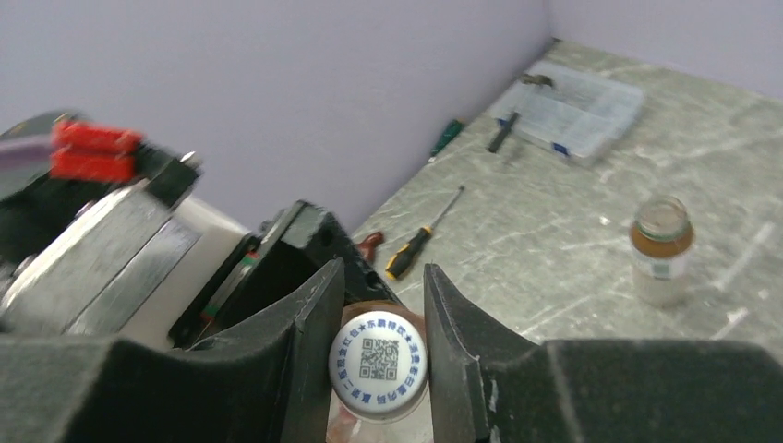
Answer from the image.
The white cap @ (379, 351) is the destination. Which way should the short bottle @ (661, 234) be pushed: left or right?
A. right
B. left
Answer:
B
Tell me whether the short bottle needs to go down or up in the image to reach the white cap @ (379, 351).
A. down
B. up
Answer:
A
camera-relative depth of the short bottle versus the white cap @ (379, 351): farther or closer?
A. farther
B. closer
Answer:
A
